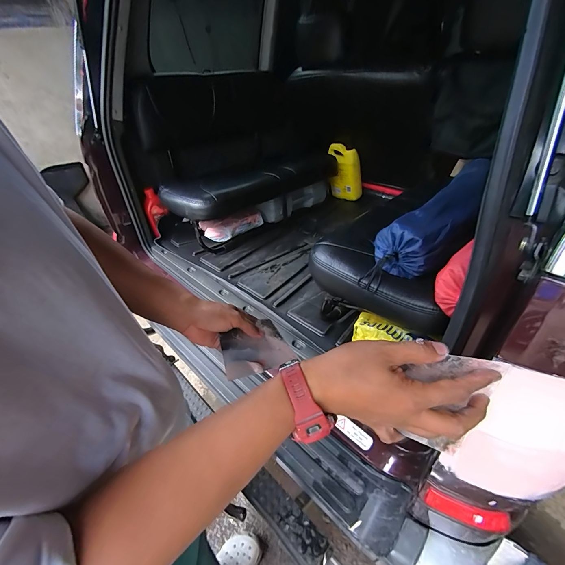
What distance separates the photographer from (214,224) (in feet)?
4.004

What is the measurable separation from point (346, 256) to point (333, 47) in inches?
39.06

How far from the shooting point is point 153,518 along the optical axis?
21.1cm

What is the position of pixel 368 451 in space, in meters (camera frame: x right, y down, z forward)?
(0.189, 0.373, 0.637)

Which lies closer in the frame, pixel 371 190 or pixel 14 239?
pixel 14 239

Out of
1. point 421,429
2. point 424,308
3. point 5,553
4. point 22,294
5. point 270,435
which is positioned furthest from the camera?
point 424,308

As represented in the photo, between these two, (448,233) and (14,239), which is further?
(448,233)

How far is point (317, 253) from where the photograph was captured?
694 mm

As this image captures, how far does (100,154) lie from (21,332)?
3.614 feet

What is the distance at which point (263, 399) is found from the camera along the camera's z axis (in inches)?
10.86

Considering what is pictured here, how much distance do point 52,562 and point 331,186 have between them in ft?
5.294

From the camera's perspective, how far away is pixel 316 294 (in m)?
0.918

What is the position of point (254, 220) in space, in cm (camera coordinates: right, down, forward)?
(-12.7, -28.2, 131.2)

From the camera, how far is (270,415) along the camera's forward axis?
26.7cm

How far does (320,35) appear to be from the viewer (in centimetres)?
114.9

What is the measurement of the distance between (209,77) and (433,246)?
1.197m

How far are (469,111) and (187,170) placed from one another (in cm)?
107.2

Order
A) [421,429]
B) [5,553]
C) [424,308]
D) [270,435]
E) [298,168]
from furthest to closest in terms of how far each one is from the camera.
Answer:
[298,168] → [424,308] → [421,429] → [270,435] → [5,553]

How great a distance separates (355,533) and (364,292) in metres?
0.478

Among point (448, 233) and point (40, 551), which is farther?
point (448, 233)

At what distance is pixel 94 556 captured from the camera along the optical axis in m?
0.191

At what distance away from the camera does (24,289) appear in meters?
0.213

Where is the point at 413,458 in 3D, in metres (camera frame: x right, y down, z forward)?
(0.269, 0.361, 0.593)
